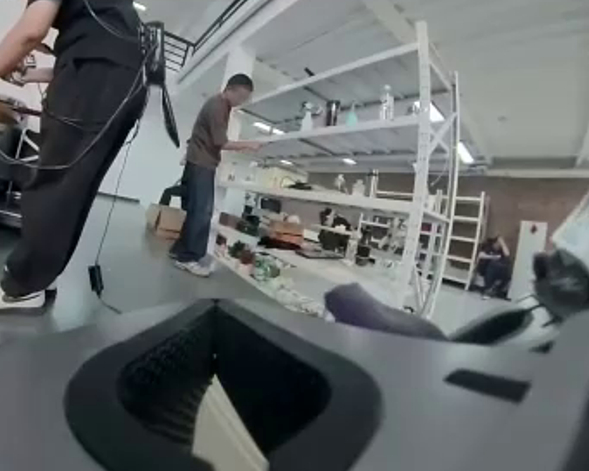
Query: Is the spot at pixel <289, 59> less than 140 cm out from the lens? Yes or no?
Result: no
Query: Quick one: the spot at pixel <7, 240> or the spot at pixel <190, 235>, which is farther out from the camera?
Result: the spot at pixel <190, 235>
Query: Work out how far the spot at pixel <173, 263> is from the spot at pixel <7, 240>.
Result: 118 cm
